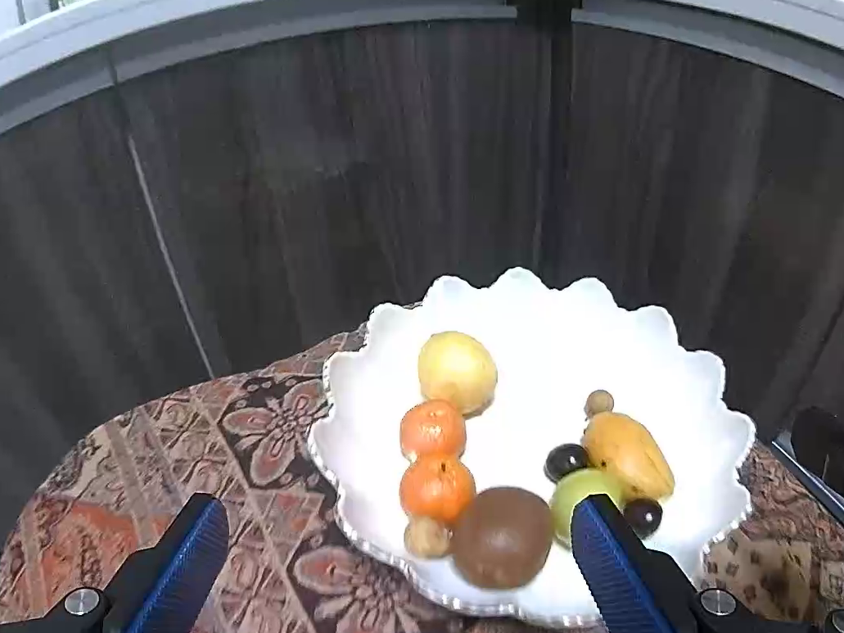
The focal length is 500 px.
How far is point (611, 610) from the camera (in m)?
0.086
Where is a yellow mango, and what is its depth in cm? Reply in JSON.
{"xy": [626, 454], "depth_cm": 29.7}
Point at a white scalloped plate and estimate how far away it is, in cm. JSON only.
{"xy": [691, 382], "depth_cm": 32.3}
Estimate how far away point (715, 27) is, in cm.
28.6
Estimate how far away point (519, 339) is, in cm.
40.1
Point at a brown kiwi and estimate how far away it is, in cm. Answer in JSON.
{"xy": [503, 536], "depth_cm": 25.0}
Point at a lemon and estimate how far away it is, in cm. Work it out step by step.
Pixel: (456, 373)
Endpoints: (419, 355), (495, 388)
Apparent span = √((495 − 419)² + (388 − 355)²) = 83 px
Physical span ≈ 6.0 cm
Distance from the camera = focal length × physical span ÷ apparent span = 500 × 6.0 ÷ 83 = 36.1 cm
